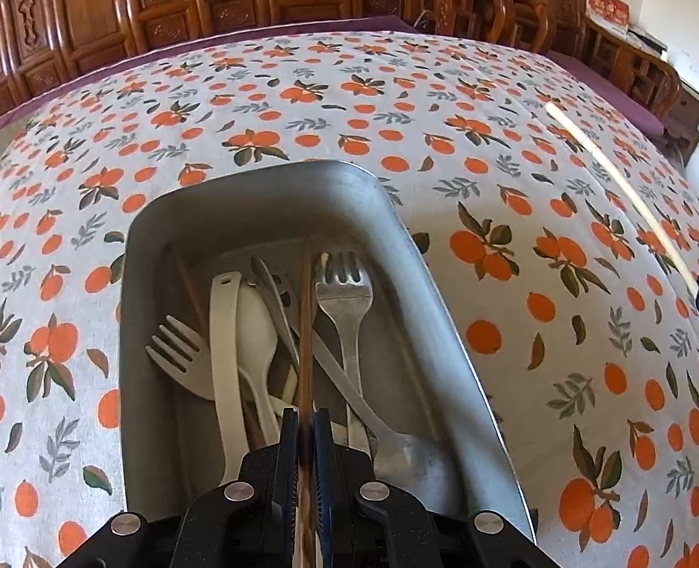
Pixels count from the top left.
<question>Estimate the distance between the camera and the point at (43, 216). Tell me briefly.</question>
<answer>Depth: 9.3 inches.</answer>
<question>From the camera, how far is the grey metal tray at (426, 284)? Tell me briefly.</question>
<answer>Close to 5.5 inches.</answer>
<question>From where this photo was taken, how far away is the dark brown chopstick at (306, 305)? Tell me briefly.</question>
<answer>6.8 inches, roughly.</answer>
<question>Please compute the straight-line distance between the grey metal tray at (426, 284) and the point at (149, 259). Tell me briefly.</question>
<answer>About 5.1 inches.</answer>
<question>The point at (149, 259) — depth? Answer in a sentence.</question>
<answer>It's 6.2 inches away.</answer>
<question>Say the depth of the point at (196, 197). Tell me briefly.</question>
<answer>Depth: 6.7 inches.</answer>
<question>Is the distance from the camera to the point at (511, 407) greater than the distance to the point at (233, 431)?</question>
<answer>yep</answer>
